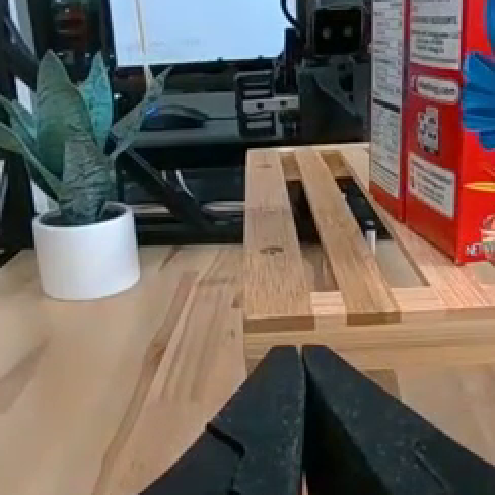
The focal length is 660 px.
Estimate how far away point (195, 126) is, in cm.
114.6
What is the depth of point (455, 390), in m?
0.45
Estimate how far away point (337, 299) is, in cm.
19.2
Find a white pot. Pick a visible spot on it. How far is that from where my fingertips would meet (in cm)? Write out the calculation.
Where the fingertips would meet: at (308, 372), depth ≈ 10.9 cm
White pot: at (90, 264), depth ≈ 62.5 cm
Forward = object depth - fingertip depth = 62.5 - 10.9 = 51.6 cm
Right of the fingertips ≈ -15.7 cm
Down from the fingertips ≈ -1.4 cm
Straight-line distance = √(forward² + right² + down²) = √(51.6² + (-15.7)² + (-1.4)²) = 54.0 cm
